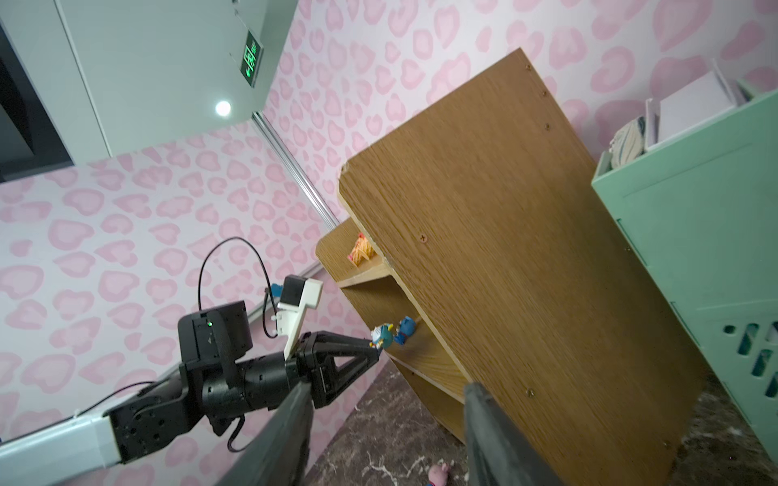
1. Work out how far the gripper fingertips are from the pink toy.
a) 91.9 centimetres
b) 42.2 centimetres
b
